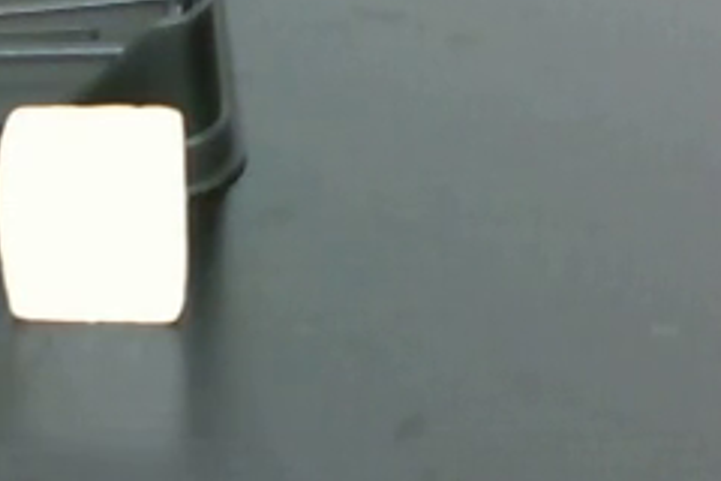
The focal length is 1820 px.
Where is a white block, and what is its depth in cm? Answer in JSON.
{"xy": [94, 214], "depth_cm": 37.3}
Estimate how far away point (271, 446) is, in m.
0.361
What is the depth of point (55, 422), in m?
0.365
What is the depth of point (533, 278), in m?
0.398
